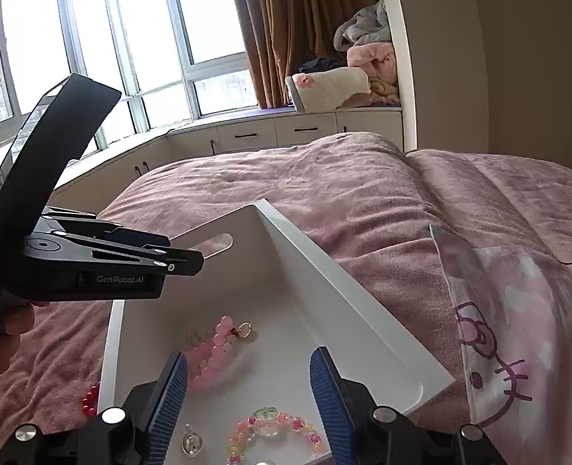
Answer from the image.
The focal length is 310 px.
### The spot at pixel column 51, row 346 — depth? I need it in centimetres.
Approx. 31.4 centimetres

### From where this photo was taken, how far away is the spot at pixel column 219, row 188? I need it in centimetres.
Approx. 70.6 centimetres

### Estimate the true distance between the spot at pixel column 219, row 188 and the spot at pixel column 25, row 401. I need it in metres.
Approx. 0.586 metres

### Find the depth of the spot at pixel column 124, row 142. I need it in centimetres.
Approx. 199.2 centimetres

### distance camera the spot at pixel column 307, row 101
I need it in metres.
Approx. 1.597 metres

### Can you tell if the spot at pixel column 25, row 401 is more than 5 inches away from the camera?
Yes

